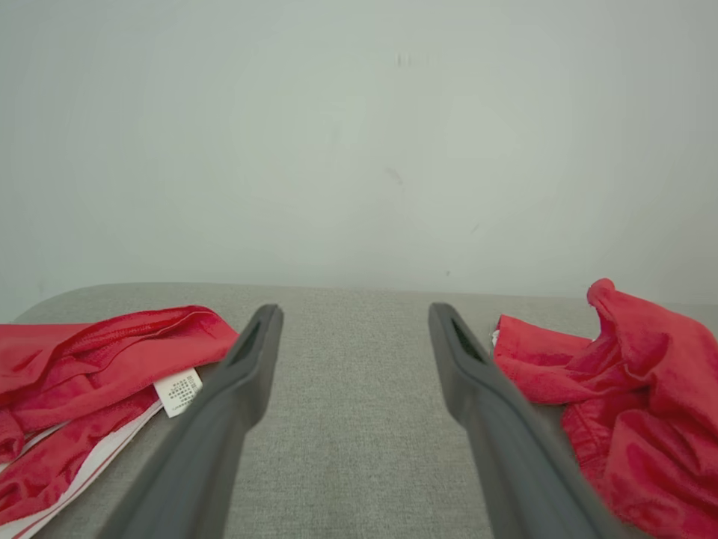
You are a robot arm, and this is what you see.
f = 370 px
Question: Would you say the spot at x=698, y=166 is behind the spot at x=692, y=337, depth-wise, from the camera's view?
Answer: Yes

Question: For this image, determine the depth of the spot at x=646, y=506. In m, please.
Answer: Its depth is about 0.171 meters.

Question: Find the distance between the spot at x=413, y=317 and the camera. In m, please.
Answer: 0.368 meters.

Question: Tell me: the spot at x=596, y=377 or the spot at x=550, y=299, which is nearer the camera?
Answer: Pretty sure it's the spot at x=596, y=377.

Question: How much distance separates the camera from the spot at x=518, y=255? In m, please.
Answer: Roughly 0.707 meters.

